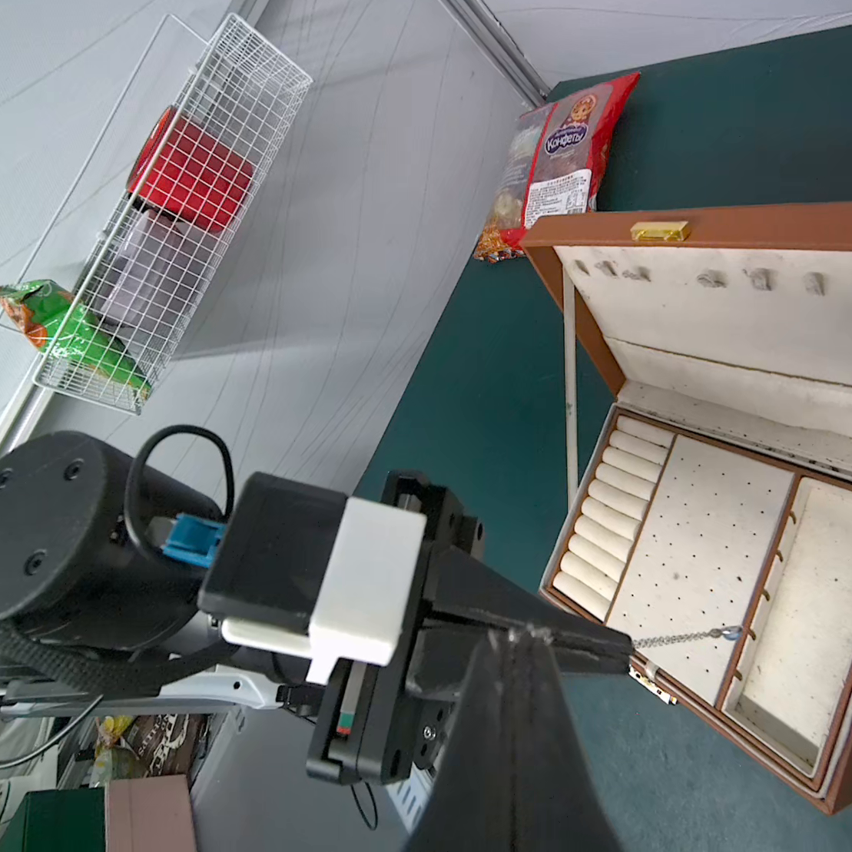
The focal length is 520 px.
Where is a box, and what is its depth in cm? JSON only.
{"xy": [754, 514], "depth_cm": 35.2}
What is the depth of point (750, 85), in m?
0.58
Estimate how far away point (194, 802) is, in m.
0.74
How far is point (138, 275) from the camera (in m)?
0.50
